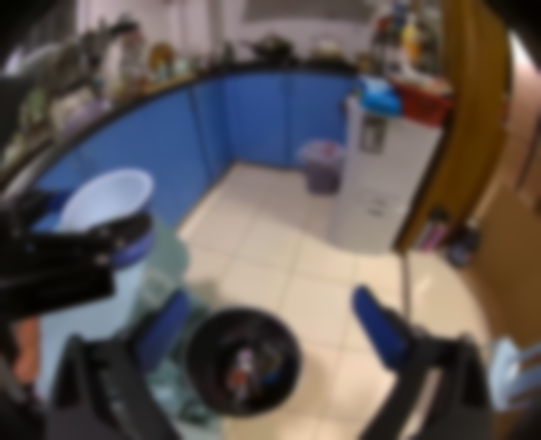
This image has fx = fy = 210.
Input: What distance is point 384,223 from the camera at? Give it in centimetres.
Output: 83 cm
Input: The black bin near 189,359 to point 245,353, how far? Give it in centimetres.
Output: 22 cm
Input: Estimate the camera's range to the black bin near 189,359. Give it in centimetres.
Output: 32 cm
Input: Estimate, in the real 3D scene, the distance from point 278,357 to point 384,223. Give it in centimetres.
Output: 70 cm
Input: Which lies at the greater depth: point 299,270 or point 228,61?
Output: point 228,61
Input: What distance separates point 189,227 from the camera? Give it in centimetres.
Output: 118 cm
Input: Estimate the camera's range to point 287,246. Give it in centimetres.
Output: 105 cm
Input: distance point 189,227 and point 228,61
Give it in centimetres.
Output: 142 cm
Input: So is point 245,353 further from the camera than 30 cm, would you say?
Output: yep
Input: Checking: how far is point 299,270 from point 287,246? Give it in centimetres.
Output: 16 cm
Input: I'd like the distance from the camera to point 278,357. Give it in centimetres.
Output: 48 cm
